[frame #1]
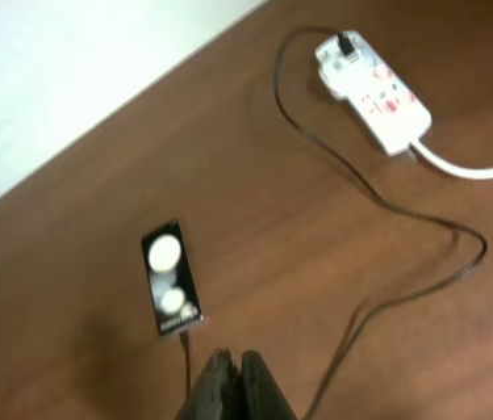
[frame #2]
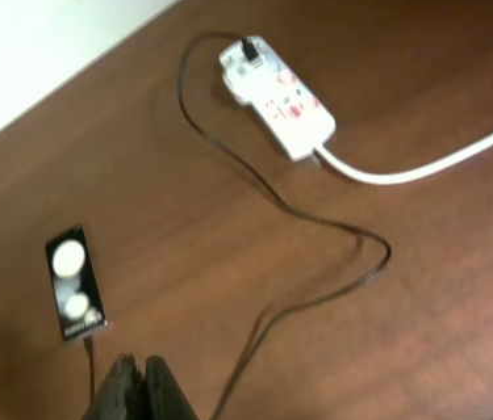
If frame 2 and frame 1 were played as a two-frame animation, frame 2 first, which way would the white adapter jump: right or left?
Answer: Right
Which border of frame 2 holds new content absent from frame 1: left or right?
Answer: Right
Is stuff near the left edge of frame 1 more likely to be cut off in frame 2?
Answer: Yes
